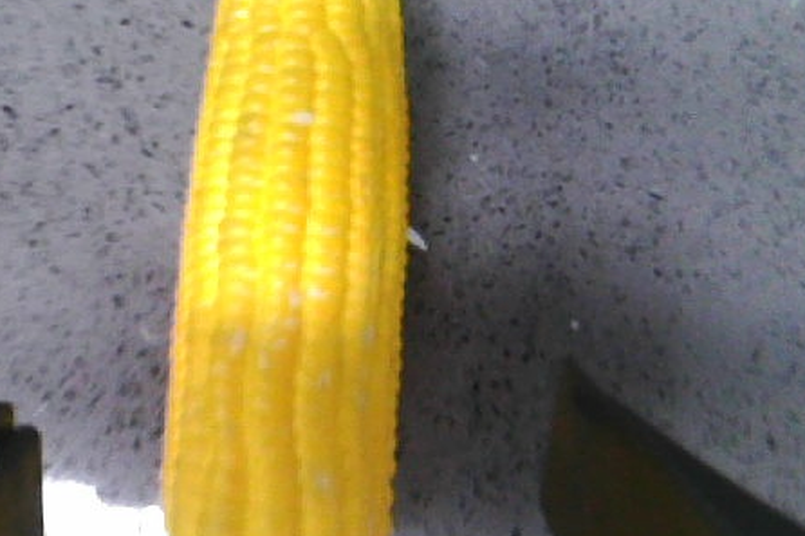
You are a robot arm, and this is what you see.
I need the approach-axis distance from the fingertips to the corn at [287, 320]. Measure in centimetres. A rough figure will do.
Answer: About 5 cm
